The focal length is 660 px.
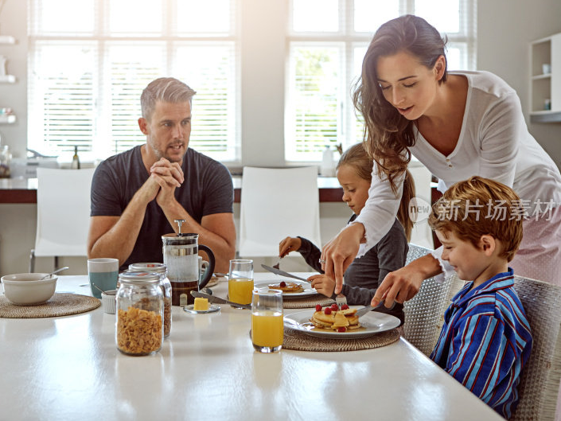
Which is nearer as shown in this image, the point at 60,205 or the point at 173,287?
the point at 173,287

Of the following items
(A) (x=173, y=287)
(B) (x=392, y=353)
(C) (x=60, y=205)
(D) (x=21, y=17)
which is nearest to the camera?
(B) (x=392, y=353)

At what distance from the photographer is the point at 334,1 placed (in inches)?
244

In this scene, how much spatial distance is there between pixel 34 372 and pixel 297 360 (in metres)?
0.44

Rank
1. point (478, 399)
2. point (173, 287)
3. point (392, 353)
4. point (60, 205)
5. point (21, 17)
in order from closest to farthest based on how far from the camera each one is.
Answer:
point (478, 399) → point (392, 353) → point (173, 287) → point (60, 205) → point (21, 17)

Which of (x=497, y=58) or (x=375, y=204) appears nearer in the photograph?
(x=375, y=204)

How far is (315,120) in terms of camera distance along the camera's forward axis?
6218 mm

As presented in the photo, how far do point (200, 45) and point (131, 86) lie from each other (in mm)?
740

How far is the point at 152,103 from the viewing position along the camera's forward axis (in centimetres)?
236

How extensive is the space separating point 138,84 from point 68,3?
96cm

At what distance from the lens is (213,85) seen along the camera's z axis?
6.10 m

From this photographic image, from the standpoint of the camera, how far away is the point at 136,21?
6.00 meters

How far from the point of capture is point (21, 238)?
375 cm

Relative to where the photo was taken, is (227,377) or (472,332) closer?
(227,377)

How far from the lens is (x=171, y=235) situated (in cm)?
162

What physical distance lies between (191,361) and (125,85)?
17.2 ft

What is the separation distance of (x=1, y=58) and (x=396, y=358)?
5.43 meters

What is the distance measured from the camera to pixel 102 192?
2307mm

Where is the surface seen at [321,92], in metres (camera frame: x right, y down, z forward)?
(0.38, -1.12, 6.23)

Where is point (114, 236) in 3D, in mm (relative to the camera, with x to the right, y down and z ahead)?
(-562, 89, 2207)

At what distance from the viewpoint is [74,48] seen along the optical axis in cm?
596

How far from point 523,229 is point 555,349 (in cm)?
53

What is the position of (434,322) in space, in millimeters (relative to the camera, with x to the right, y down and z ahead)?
(399, 292, 1718)
